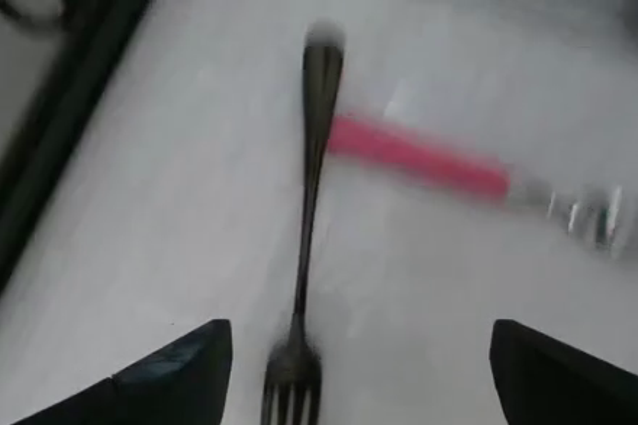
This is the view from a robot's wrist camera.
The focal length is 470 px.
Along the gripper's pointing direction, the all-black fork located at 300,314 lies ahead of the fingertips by 9.5 centimeters.
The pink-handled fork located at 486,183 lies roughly 14.2 centimeters from the fingertips.
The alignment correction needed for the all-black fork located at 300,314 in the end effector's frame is 1.8 centimeters to the left and 3.7 centimeters down.
